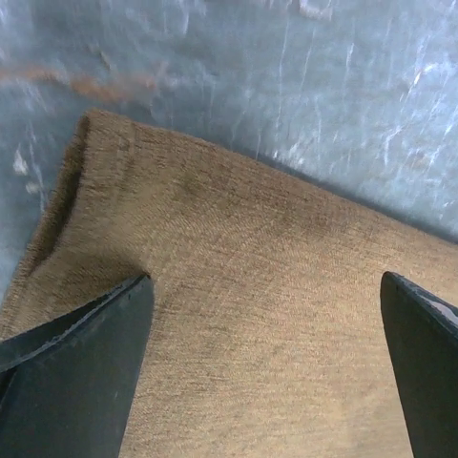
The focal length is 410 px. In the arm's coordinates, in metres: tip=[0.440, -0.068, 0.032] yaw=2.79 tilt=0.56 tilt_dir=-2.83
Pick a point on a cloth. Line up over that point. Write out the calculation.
Cloth: at (264, 255)
Going straight down, the gripper lands at: (245, 257)
Error right in the image ≈ 0.009 m
Error up in the image ≈ -0.001 m
Image right, in the arm's axes = (cos(yaw), sin(yaw)) = (cos(2.79), sin(2.79)) = (-0.939, 0.344)
Image up, in the arm's axes = (-sin(yaw), cos(yaw)) = (-0.344, -0.939)
Move = error right * image right + error up * image up = 0.009 * (-0.939, 0.344) + (-0.001) * (-0.344, -0.939) = (-0.008, 0.004) m
Goal = tip + move = (0.440, -0.068) + (-0.008, 0.004) = (0.432, -0.064) m
Length of the move = sqrt((-0.008)^2 + 0.004^2) = 0.009 m
Already lined up (within 0.02 m)? 0.009 < 0.02, so yes
